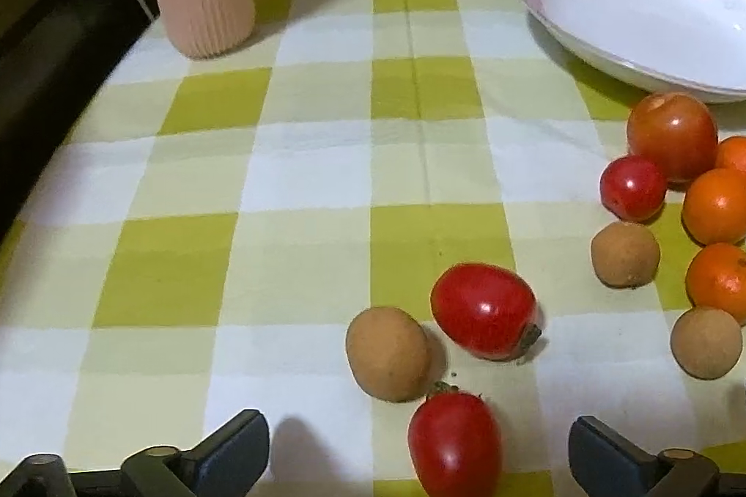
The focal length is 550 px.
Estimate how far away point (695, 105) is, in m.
0.21
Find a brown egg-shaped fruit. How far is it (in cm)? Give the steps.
Location: (388, 352)
Edge pixels: (388, 306), (388, 401)
Size in pixels = 401 − 306 = 95 px
Actual size ≈ 2.9 cm
Distance = focal length × actual size ÷ size in pixels = 550 × 2.9 ÷ 95 = 16.8 cm
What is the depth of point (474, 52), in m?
0.29
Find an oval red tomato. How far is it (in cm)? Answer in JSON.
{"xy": [669, 127], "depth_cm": 21.1}
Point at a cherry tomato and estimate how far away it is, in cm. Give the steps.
Location: (481, 306)
Edge pixels: (439, 278), (535, 341)
Size in pixels = √((535 − 439)² + (341 − 278)²) = 115 px
Actual size ≈ 3.8 cm
Distance = focal length × actual size ÷ size in pixels = 550 × 3.8 ÷ 115 = 18.2 cm
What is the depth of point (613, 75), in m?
0.26
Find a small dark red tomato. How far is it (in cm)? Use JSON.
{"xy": [632, 180], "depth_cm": 21.3}
